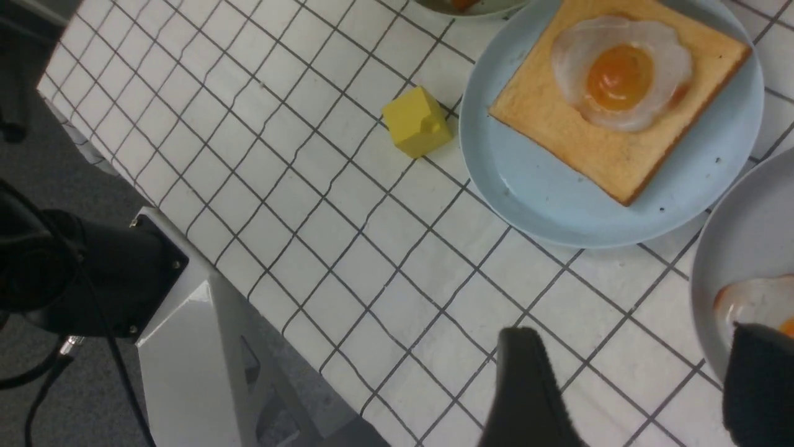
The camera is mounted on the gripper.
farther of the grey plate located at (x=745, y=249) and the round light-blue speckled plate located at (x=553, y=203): The round light-blue speckled plate
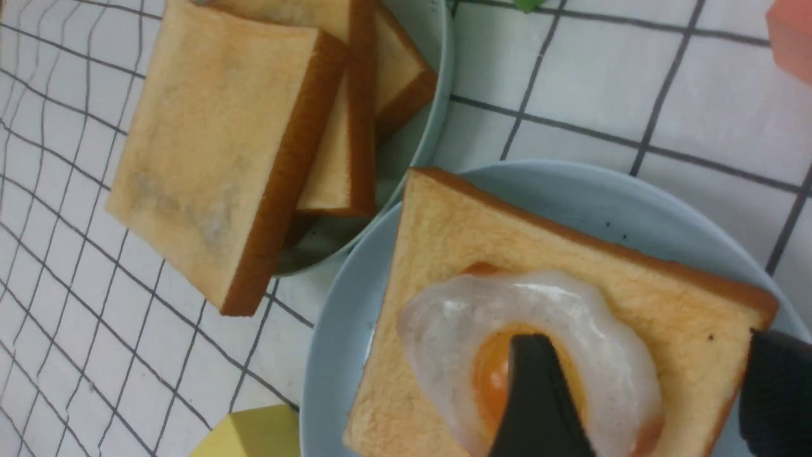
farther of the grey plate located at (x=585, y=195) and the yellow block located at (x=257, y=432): The yellow block
